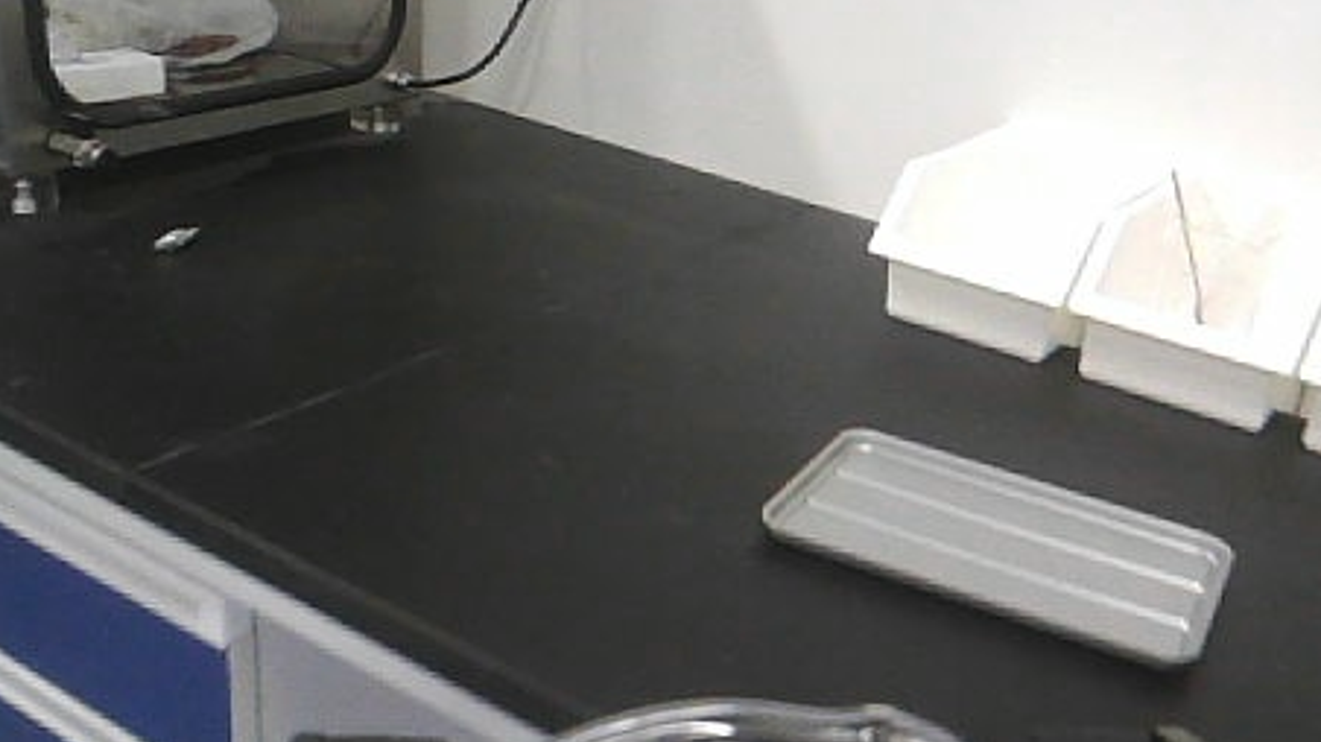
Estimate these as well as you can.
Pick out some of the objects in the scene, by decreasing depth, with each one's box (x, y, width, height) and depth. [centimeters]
- white plastic bin: [871, 120, 292, 242]; 119.1 cm
- white power strip: [53, 47, 114, 55]; 114.4 cm
- silver metal tray: [763, 429, 470, 237]; 76.1 cm

